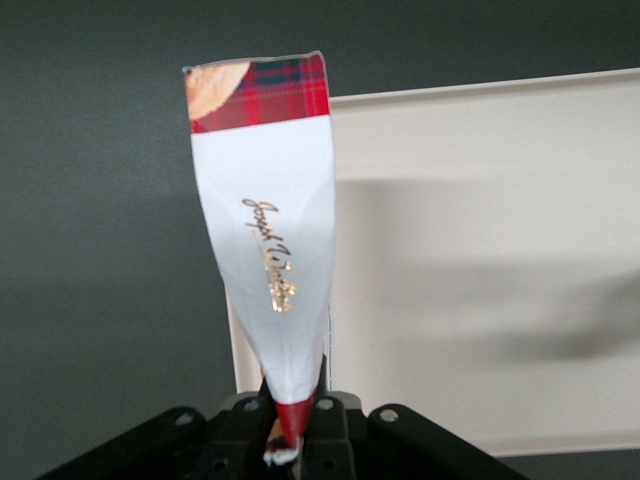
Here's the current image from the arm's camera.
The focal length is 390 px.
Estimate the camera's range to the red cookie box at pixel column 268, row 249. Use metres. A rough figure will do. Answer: Approx. 0.11 m.
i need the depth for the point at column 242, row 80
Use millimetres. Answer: Approx. 109 mm.
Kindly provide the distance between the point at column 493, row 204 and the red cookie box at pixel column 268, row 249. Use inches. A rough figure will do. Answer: Approx. 9 in.
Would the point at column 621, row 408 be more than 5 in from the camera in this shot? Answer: Yes.
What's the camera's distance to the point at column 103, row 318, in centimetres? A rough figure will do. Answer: Approx. 29 cm.
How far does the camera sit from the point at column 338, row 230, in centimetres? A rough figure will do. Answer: Approx. 28 cm.
